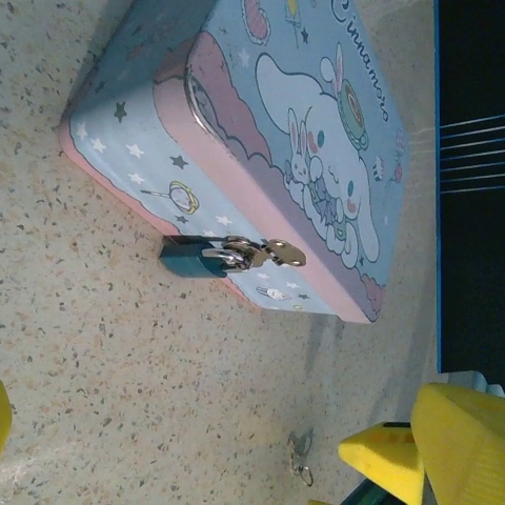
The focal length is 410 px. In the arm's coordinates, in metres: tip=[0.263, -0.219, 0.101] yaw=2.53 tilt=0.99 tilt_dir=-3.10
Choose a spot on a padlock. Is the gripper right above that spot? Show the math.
Padlock: pixel (186, 258)
Where the gripper would land: (23, 352)
Gap right in the image ≈ 0.066 m
Gap up in the image ≈ 0.037 m
Image right, in the arm's axes = (cos(yaw), sin(yaw)) = (cos(2.53), sin(2.53)) = (-0.819, 0.574)
Image up, in the arm's axes = (-sin(yaw), cos(yaw)) = (-0.574, -0.819)
Move = gap right × image right + gap up × image up = 0.066 × (-0.819, 0.574) + 0.037 × (-0.574, -0.819) = (-0.075, 0.008) m
New position = tip + move = (0.263, -0.219) + (-0.075, 0.008) = (0.188, -0.211) m
Length of the move = √((-0.075)² + 0.008²) = 0.075 m
Lined up (within 0.02 m)? 0.075 ≥ 0.02, so no
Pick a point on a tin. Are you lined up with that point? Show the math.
Tin: pixel (288, 137)
Where the gripper would land: (23, 352)
Gap right in the image ≈ 0.059 m
Gap up in the image ≈ 0.079 m
Image right, in the arm's axes = (cos(yaw), sin(yaw)) = (cos(2.53), sin(2.53)) = (-0.819, 0.574)
Image up, in the arm's axes = (-sin(yaw), cos(yaw)) = (-0.574, -0.819)
Move = gap right × image right + gap up × image up = 0.059 × (-0.819, 0.574) + 0.079 × (-0.574, -0.819) = (-0.094, -0.031) m
New position = tip + move = (0.263, -0.219) + (-0.094, -0.031) = (0.169, -0.250) m
Length of the move = √((-0.094)² + (-0.031)²) = 0.099 m
Lined up (within 0.02 m)? 0.099 ≥ 0.02, so no
